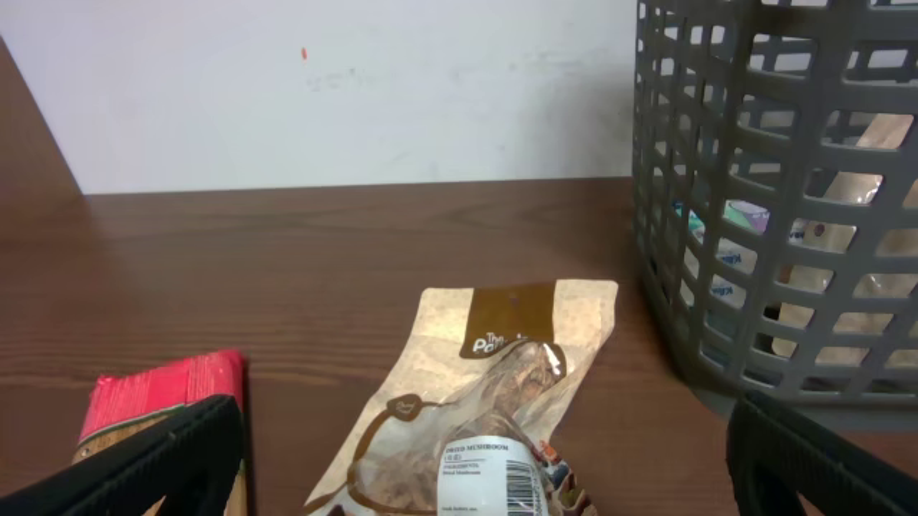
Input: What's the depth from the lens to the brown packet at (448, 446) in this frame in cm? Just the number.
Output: 22.6
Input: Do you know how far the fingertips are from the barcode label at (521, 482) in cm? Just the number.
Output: 13.1
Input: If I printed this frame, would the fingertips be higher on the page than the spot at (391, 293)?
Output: no
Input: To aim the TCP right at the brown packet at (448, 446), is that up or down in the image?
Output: down
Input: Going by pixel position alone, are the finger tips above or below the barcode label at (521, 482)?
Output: above
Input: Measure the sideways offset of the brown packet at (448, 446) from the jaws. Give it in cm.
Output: left: 0.6
